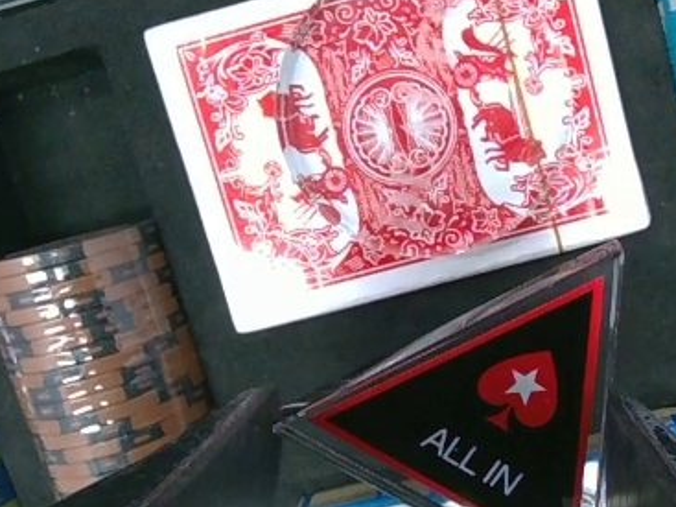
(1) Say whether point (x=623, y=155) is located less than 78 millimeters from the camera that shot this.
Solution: no
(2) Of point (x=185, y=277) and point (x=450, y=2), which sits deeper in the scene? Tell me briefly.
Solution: Between point (x=185, y=277) and point (x=450, y=2), the object deeper in the scene is point (x=185, y=277).
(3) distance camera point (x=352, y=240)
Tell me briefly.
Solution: Point (x=352, y=240) appears at a camera distance of 167 millimeters.
